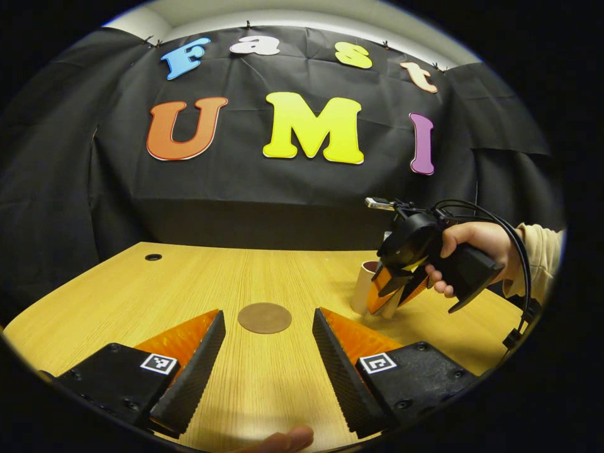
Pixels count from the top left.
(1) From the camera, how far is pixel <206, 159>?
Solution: 55.2 centimetres
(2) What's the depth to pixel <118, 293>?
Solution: 24.8 centimetres
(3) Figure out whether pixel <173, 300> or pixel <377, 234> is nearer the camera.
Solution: Pixel <173, 300>
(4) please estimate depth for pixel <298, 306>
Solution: 35.1 centimetres
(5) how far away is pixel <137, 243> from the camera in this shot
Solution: 55.0 centimetres
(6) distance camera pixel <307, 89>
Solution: 57.4 centimetres
